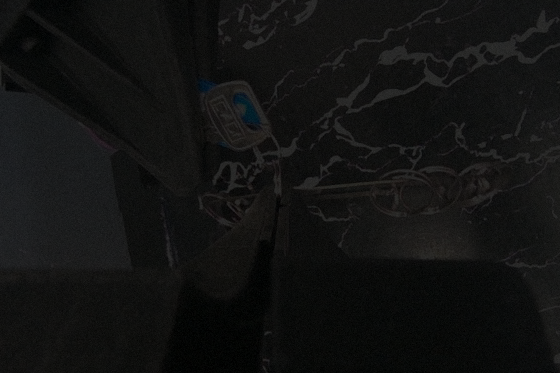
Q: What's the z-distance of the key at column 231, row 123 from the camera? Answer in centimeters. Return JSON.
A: {"answer_cm": 15.0}
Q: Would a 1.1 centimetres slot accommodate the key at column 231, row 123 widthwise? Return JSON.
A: {"answer": false}
